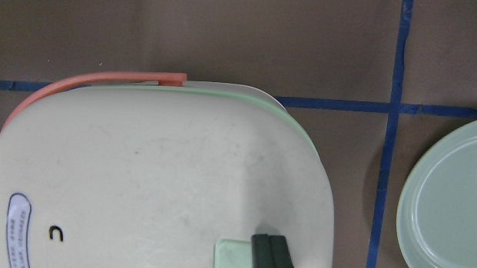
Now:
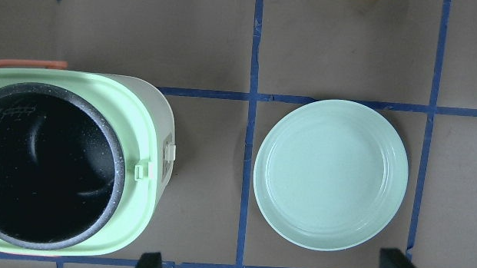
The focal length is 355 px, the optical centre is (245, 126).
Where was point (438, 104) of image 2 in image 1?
out of view
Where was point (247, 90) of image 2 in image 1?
[387, 100]
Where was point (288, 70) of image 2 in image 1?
[444, 72]
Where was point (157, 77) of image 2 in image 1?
[269, 83]
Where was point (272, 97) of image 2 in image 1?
[420, 108]
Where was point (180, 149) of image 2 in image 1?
hidden
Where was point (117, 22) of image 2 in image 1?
[220, 13]
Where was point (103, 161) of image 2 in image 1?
hidden
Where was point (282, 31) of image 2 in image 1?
[439, 20]
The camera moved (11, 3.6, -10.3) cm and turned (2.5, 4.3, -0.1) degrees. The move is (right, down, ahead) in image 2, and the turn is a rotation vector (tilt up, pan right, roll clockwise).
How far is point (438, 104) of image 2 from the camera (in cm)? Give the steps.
In image 1: out of view, so can't triangulate
Depth: about 47.2 cm
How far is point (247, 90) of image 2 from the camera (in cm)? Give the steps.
In image 1: (387, 100)
Lens distortion: small
With the camera's turn undone = (387, 100) rotated by (-2.5, -4.3, 0.1) degrees = (357, 116)
Shift in x = 357 - 247 = 110 px
Pixels from centre = 357 - 245 = 112 px
Depth = (focal length * move right - pixels from centre * move ahead) / shift = (355 * 11 - 112 * (-10.3)) / 110 = (3905 - (-1153.6)) / 110 = 5058.6 / 110 = 46.0 cm
